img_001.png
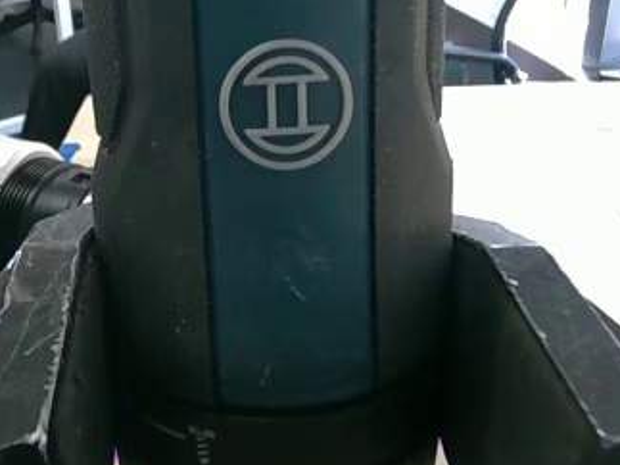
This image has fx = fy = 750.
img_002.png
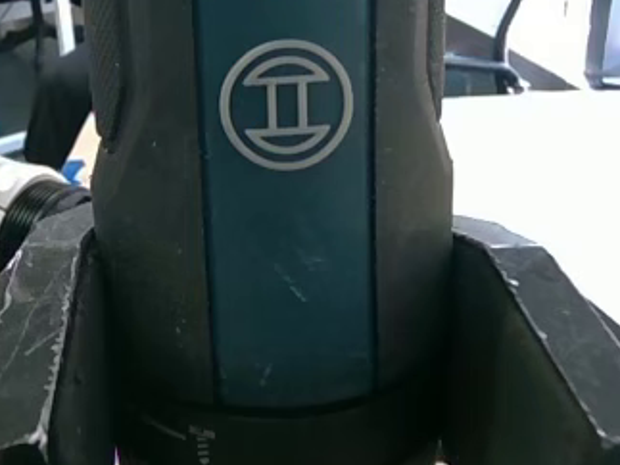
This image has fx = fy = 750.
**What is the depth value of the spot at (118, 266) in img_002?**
0.075 metres.

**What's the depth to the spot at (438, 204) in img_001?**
0.076 metres.

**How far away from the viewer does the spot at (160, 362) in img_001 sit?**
0.076 metres.

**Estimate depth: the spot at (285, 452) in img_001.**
0.079 metres.

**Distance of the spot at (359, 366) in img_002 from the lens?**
0.078 metres.

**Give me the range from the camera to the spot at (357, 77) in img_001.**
0.066 metres.

